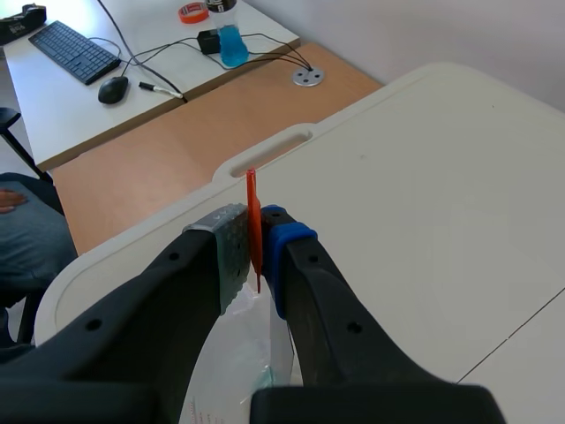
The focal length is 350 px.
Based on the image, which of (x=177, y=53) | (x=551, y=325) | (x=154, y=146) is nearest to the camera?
(x=551, y=325)

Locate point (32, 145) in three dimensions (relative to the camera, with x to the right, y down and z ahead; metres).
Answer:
(-0.584, -0.148, 0.780)

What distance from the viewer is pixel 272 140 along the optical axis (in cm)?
40.9

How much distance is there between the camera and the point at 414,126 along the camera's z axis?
379 mm

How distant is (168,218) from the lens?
13.52 inches

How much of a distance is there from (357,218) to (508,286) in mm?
132

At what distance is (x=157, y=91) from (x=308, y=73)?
36.8 cm

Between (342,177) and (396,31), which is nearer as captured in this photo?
(342,177)

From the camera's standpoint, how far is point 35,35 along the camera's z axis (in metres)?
1.071

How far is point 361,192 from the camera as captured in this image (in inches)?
13.31

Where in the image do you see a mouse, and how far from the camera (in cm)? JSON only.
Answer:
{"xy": [113, 88], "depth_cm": 83.2}

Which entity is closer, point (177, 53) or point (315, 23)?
point (315, 23)

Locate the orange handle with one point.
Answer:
[252, 189]

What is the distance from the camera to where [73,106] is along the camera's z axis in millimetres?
847

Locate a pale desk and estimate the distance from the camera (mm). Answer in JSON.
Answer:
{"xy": [157, 28], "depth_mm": 1024}

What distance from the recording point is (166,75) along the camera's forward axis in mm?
873

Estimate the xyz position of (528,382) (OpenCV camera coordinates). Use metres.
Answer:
(0.162, 0.116, 0.230)

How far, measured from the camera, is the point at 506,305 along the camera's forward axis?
26.0 centimetres

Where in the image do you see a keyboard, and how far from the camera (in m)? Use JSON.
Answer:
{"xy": [73, 49], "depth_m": 0.983}

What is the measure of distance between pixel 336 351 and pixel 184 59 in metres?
0.988

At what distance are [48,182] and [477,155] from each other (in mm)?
1225
